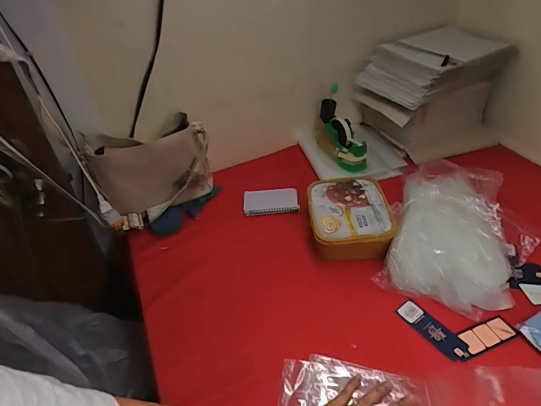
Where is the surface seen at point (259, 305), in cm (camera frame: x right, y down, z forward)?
(-2.2, 20.6, 71.5)

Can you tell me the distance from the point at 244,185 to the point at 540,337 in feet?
2.199

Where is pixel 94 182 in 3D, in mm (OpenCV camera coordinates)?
(-377, -45, 758)

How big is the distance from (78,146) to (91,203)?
0.125 metres

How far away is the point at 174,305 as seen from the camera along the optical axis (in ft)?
2.361

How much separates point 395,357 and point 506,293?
231mm

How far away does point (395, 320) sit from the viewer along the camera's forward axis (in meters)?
0.654

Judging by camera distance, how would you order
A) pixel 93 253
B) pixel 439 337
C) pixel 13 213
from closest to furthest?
pixel 439 337 → pixel 13 213 → pixel 93 253

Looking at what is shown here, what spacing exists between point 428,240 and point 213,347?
44.1 cm

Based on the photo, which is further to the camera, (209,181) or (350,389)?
(209,181)

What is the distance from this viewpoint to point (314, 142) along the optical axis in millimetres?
1055

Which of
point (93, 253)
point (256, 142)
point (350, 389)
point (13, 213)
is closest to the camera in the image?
point (350, 389)

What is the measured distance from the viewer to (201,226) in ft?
2.839

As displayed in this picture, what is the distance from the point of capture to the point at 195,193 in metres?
0.908

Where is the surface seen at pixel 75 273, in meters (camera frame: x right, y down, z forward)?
(-0.500, 0.182, 0.912)

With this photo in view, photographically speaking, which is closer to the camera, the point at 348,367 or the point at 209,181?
the point at 348,367

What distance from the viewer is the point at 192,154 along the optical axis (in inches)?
33.33

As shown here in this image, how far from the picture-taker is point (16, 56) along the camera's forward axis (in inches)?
23.04

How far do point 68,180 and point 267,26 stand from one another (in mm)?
547

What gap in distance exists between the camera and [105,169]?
73.9 cm

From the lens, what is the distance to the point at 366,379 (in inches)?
22.31

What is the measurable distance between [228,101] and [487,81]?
715mm

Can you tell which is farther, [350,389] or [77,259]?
[77,259]
